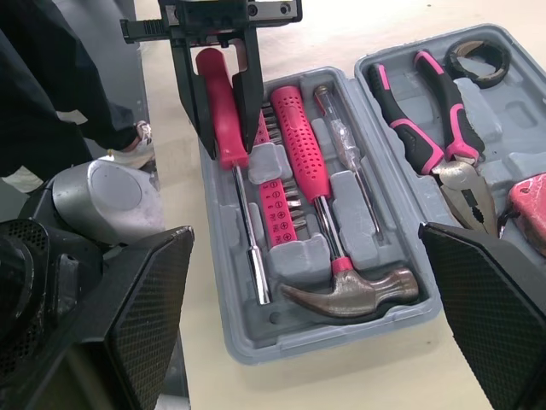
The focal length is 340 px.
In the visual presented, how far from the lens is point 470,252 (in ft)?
0.24

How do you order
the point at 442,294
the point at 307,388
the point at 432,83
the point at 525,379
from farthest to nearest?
the point at 432,83 > the point at 307,388 > the point at 442,294 > the point at 525,379

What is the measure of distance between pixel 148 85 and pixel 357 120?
0.655 ft

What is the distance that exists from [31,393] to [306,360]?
0.15 meters

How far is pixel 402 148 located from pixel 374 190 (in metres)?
0.04

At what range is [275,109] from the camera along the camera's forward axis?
10.07 inches

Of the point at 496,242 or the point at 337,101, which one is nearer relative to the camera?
the point at 496,242

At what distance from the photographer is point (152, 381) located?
0.07 m

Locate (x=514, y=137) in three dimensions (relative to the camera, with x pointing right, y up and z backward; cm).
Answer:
(16.0, 4.5, -22.1)

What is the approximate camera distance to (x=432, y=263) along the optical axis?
95 mm

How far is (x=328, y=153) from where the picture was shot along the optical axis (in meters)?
0.23

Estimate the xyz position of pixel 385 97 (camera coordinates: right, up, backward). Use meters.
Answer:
(0.080, 0.078, -0.241)

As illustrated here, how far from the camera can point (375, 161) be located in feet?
0.71

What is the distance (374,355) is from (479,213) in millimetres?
103

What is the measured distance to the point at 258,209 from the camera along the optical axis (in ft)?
0.71

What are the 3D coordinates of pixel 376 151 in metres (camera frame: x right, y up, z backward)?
(0.067, 0.036, -0.220)

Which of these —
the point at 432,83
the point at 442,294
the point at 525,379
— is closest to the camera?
the point at 525,379

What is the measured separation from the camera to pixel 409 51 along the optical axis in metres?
0.26

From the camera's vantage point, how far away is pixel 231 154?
207mm

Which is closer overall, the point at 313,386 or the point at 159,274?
the point at 159,274

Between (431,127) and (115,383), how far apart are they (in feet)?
0.78

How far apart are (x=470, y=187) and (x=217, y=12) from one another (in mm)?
179

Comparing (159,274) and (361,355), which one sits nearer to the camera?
(159,274)
